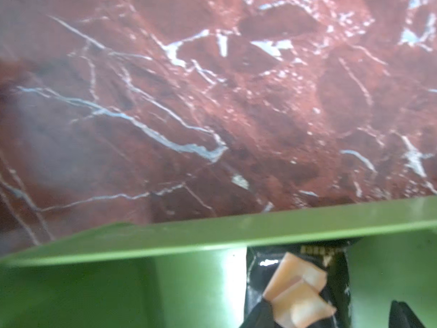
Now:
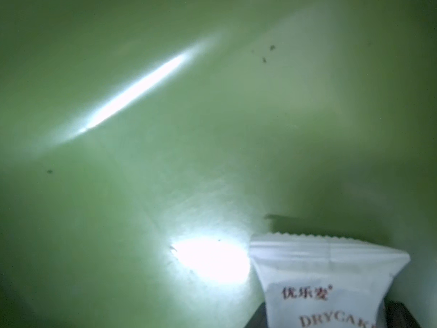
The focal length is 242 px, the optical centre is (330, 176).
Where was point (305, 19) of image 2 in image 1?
out of view
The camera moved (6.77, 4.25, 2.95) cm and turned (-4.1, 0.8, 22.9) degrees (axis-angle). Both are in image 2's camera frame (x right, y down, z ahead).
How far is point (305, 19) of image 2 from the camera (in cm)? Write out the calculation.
Same point in image 1: out of view, so can't triangulate
Depth ≈ 7.8 cm
